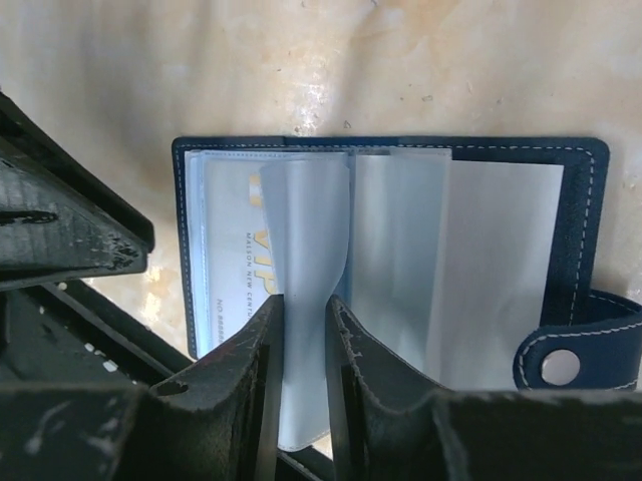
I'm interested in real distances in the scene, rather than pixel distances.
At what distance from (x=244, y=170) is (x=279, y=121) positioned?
0.075 ft

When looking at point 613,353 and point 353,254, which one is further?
point 353,254

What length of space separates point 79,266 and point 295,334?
8.4cm

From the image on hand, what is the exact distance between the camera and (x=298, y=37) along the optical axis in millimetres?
153

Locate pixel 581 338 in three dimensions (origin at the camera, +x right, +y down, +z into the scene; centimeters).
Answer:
(6.2, 2.3, 10.2)

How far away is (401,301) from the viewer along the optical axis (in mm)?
143

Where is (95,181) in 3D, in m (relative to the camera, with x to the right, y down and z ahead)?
(-0.089, -0.023, 0.169)

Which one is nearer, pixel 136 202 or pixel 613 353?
pixel 613 353

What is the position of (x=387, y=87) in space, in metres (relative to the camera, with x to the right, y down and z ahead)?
(0.022, -0.050, 0.143)

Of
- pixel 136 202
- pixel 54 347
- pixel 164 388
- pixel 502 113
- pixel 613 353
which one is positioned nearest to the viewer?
pixel 164 388

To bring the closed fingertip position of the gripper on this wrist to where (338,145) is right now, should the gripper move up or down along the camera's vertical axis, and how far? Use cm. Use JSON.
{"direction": "up", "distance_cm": 5.5}

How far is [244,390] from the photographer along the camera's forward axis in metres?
0.07

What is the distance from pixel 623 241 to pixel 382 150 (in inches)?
2.94

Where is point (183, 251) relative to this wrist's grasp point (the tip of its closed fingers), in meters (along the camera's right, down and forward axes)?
(-0.057, -0.017, 0.046)

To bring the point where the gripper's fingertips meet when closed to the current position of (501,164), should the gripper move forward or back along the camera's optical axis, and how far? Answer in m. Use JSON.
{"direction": "back", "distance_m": 0.020}

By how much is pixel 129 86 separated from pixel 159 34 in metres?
0.03

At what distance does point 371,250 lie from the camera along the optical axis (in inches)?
5.67

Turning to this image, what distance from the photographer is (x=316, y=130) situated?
157 mm

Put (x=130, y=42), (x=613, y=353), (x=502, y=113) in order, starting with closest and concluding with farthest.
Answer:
1. (x=613, y=353)
2. (x=502, y=113)
3. (x=130, y=42)

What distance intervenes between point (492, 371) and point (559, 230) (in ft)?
0.16

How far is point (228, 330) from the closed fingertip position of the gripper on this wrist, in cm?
5.3

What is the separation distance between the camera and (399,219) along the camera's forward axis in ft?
0.45

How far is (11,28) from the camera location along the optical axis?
22.2 centimetres

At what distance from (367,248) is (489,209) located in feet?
0.13

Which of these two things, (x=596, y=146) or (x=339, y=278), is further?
(x=339, y=278)

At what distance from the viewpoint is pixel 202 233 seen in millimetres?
183

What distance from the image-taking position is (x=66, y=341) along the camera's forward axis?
26.1 centimetres
